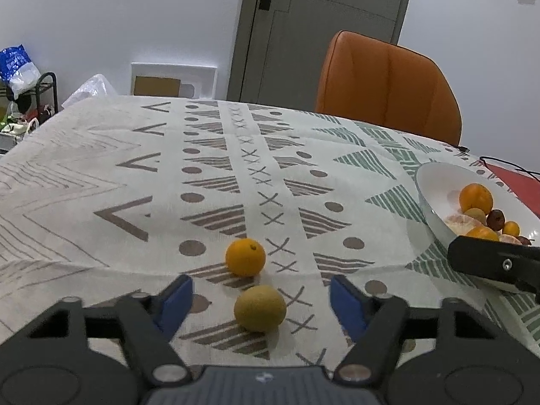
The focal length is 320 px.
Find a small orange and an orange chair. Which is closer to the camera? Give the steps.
Small orange: at (246, 256), depth ~ 19.4 cm
Orange chair: at (389, 88), depth ~ 77.6 cm
Comparison: 19.4 < 77.6
Closer: small orange
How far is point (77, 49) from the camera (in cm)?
135.5
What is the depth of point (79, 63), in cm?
140.1
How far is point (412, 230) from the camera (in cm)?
27.8
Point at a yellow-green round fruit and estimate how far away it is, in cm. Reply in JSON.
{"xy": [261, 307], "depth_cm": 16.0}
